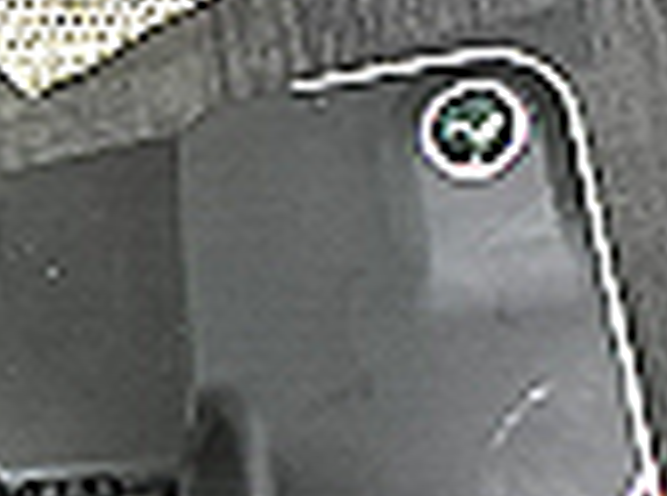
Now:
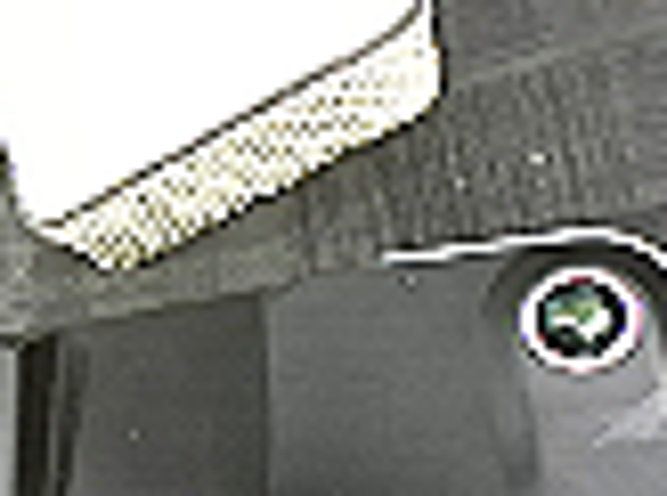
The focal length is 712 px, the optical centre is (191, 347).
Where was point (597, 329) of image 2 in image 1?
[488, 134]
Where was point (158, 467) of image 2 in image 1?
[74, 304]
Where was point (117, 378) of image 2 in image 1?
[33, 222]
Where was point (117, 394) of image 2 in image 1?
[33, 238]
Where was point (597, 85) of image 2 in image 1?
out of view
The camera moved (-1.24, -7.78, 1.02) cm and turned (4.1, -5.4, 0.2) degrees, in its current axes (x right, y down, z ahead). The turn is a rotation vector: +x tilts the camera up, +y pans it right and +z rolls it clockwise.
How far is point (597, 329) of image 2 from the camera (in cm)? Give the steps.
Same point in image 1: (488, 134)
Lens distortion: small
Corrected for the turn = (488, 134) rotated by (-4.1, 5.4, -0.2) degrees = (563, 179)
Parallax in y = 179 - 329 = -150 px
Pixels from centre = 179 - 347 = -168 px
Depth = (focal length · move down - pixels from centre · move ahead) / parallax = (712 · (-7.78) - (-168) · 1.02) / (-150) = (-5539.36 - (-171.36)) / (-150) = -5368 / (-150) = 35.8 cm
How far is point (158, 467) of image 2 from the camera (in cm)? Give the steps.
Same point in image 1: (74, 304)
Lens distortion: small
Corrected for the turn = (74, 304) rotated by (-4.1, 5.4, -0.2) degrees = (142, 356)
Parallax in y = 356 - 467 = -111 px
Pixels from centre = 356 - 347 = 9 px
Depth = (focal length · move down - pixels from centre · move ahead) / parallax = (712 · (-7.78) - 9 · 1.02) / (-111) = (-5539.36 - 9.18) / (-111) = -5548.54 / (-111) = 50.0 cm
